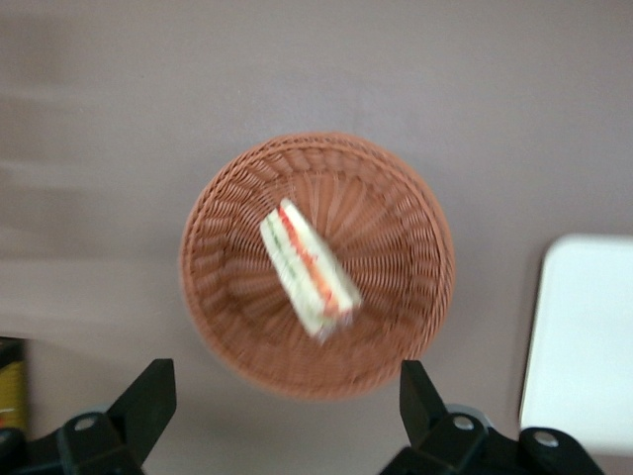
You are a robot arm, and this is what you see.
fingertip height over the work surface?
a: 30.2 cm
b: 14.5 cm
a
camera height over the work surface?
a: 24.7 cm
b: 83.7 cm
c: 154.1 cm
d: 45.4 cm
d
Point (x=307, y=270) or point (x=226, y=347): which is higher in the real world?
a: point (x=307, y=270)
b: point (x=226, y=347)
a
